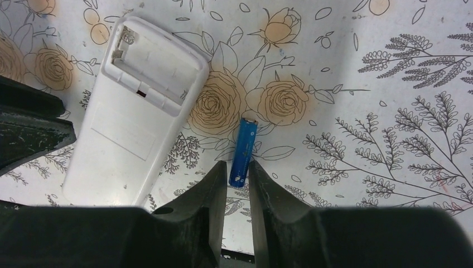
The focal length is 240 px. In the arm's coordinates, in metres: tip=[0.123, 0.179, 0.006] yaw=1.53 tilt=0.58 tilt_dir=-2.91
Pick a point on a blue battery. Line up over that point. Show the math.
Blue battery: at (249, 124)
Spot straight below the gripper: (237, 166)
Offset right in the image ≈ 0.007 m
Offset up in the image ≈ 0.027 m
Image right, in the arm's axes = (cos(yaw), sin(yaw)) = (cos(1.53), sin(1.53)) = (0.041, 0.999)
Image up, in the arm's axes = (-sin(yaw), cos(yaw)) = (-0.999, 0.041)
Move = offset right * image right + offset up * image up = 0.007 * (0.041, 0.999) + 0.027 * (-0.999, 0.041) = (-0.027, 0.008) m
Goal = tip + move = (0.123, 0.179) + (-0.027, 0.008) = (0.096, 0.187) m
Length of the move = sqrt((-0.027)^2 + 0.008^2) = 0.028 m
Lined up to begin with (within 0.02 m)? 0.028 >= 0.02, so no
